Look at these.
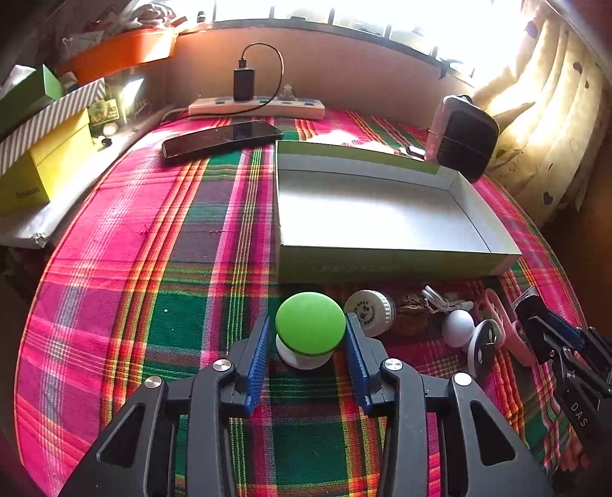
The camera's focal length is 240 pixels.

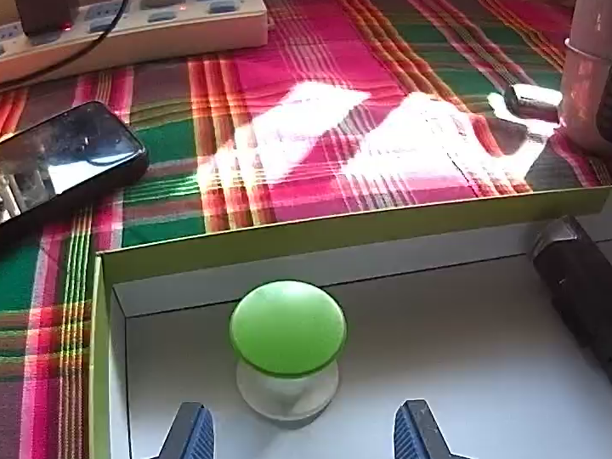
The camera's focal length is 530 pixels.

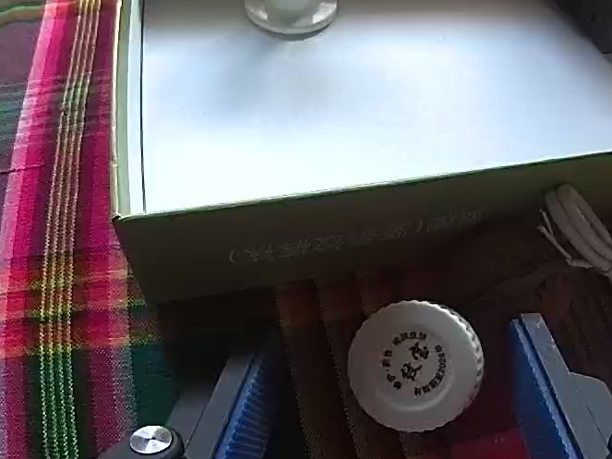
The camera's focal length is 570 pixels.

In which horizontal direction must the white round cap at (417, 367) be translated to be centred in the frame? left
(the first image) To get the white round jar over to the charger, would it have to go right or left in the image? left
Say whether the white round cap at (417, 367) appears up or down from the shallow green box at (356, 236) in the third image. down
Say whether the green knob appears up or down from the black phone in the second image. down
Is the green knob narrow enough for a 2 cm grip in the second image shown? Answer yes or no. no
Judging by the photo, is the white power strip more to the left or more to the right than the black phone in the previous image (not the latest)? right
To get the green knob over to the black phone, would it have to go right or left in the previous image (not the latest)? left
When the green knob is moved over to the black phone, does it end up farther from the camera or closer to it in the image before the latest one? farther
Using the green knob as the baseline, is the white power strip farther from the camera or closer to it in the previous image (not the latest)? farther
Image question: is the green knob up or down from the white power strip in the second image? down
